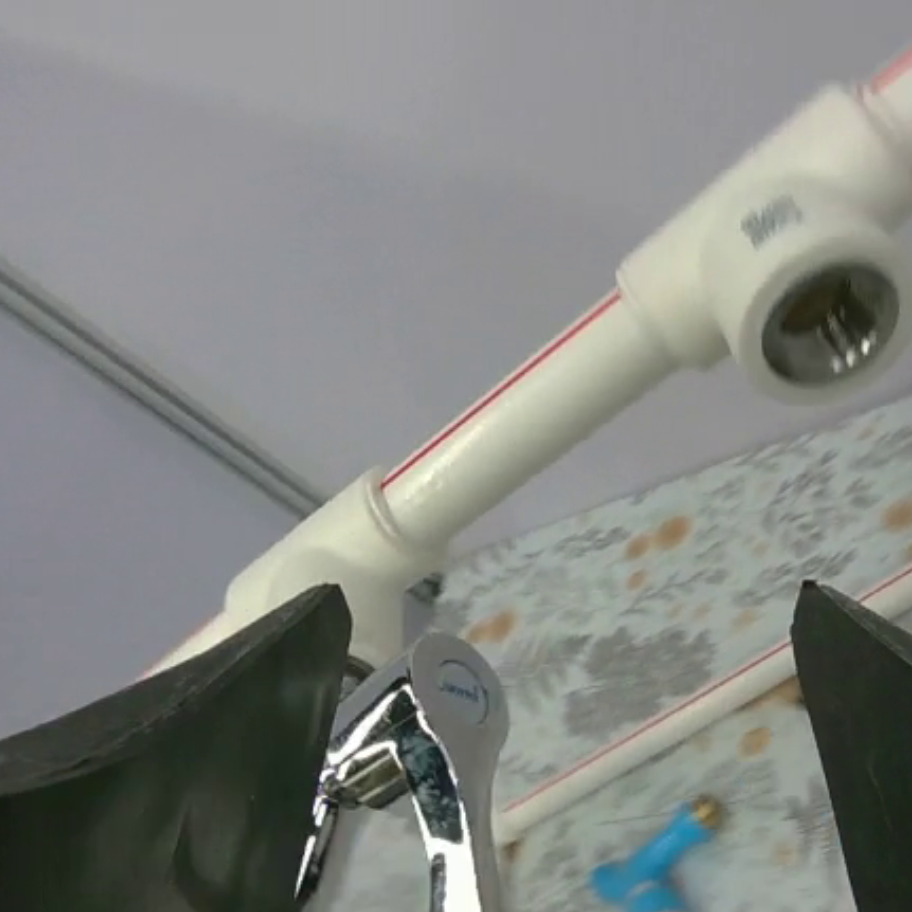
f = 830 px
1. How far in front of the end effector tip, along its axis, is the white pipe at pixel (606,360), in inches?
2.8 in more.
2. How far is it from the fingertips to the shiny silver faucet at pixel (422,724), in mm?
approx 42 mm
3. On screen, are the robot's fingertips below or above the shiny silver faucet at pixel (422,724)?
The robot's fingertips appear above the shiny silver faucet at pixel (422,724) in the photo.
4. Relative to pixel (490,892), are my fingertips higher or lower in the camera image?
The fingertips are higher in the camera image.
